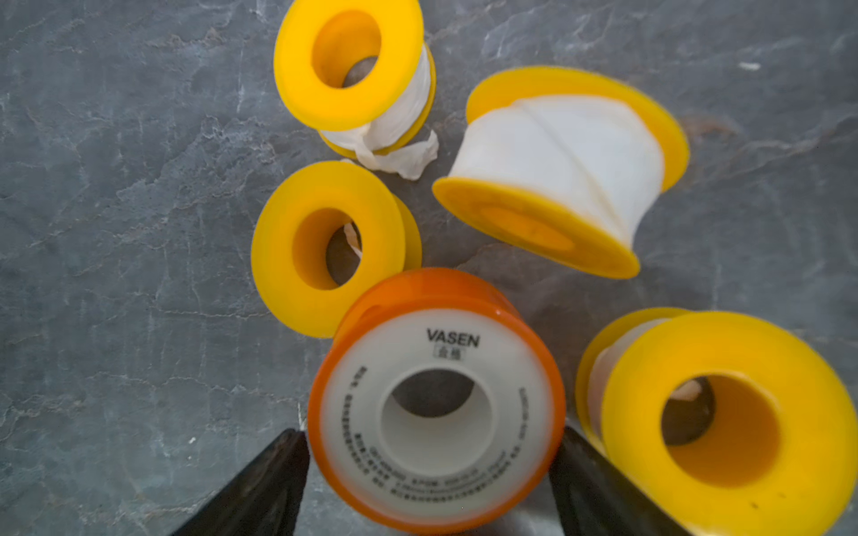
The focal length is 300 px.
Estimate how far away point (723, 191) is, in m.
0.101
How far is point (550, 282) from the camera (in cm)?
11.1
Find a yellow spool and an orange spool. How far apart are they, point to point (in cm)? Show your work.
Yellow spool: pixel (332, 194), depth ~ 10.5 cm
Orange spool: pixel (430, 475), depth ~ 8.7 cm
Difference in the image plane ~ 8.7 cm
Depth difference = 10.5 - 8.7 = 1.8 cm
Total distance = sqrt(difference in the image plane**2 + depth difference**2) = sqrt(8.7**2 + 1.8**2) = 8.9 cm
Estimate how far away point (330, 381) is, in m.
0.077
